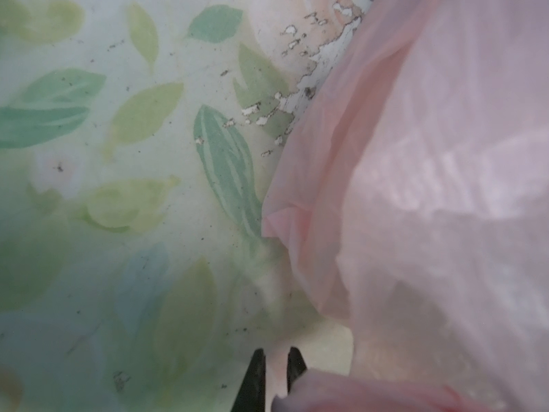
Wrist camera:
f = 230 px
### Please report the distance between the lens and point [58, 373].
I'd estimate 3.5 in.

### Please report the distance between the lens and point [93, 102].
I'd estimate 4.0 in.

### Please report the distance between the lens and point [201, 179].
I'd estimate 4.2 in.

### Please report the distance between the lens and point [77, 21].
I'd estimate 4.0 in.

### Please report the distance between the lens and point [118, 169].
I'd estimate 4.0 in.

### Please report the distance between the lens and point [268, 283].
I'd estimate 4.3 in.

